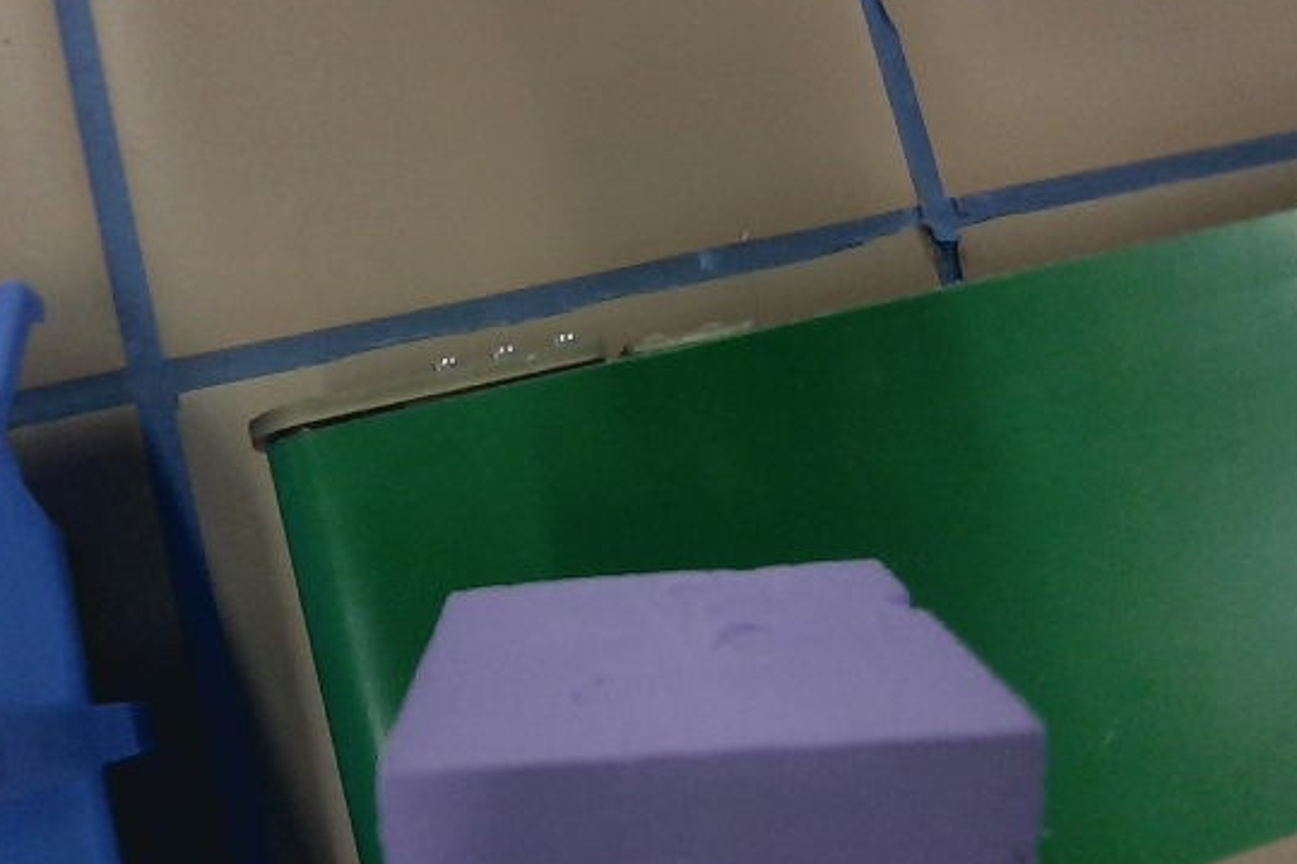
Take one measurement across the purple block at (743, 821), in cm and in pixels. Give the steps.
True size ≈ 5.9 cm
Edges: (381, 821), (1038, 821)
Size in pixels = 1038 - 381 = 657 px
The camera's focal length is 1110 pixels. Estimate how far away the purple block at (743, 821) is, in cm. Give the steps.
Depth = focal length × true size / size in pixels = 1110 × 5.9 / 657 = 10.0 cm
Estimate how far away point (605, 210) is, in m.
0.33
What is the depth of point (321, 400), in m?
0.24
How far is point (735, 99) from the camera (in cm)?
34.4
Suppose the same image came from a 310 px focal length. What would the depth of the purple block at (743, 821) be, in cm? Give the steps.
Depth = focal length × true size / size in pixels = 310 × 5.9 / 657 = 2.8 cm
